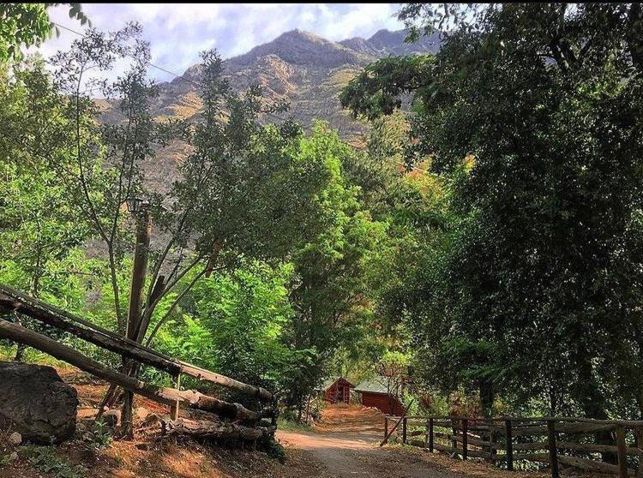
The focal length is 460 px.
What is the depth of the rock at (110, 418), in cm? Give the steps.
Opposite edges: (101, 417), (120, 417)
Physical span ~ 30.1 cm
Span in pixels = 120 - 101 = 19 px
Distance from the camera = focal length * physical span / span in pixels = 460 * 30.1 / 19 = 728.7 cm
